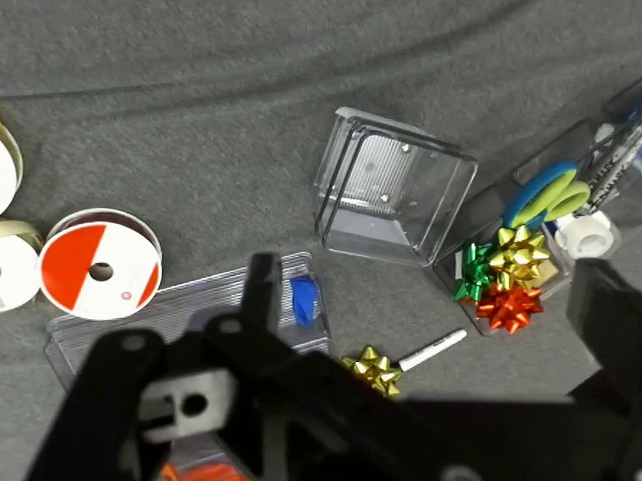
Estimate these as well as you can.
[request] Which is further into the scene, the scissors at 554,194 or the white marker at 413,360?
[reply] the white marker
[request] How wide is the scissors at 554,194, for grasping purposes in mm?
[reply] about 77 millimetres
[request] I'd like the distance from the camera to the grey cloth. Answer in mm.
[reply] about 434 millimetres
